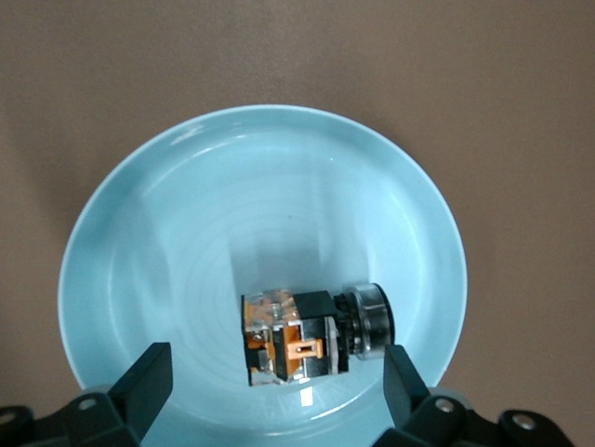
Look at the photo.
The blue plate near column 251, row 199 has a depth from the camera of 7 in.
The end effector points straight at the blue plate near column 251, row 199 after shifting 0 in to the left and 3 in up.
